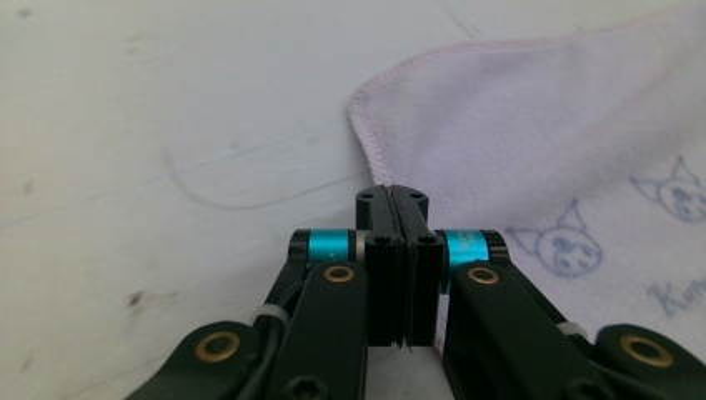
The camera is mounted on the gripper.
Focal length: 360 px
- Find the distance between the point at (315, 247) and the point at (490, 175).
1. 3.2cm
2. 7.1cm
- 2.
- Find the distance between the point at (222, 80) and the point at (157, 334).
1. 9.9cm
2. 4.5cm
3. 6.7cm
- 1.
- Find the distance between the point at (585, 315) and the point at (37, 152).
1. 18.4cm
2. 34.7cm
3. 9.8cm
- 1.
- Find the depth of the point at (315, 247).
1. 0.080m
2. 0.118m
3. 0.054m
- 1.
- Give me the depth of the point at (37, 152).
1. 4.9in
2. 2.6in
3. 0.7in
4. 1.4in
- 1.
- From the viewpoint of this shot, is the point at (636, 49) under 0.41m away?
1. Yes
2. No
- 1.
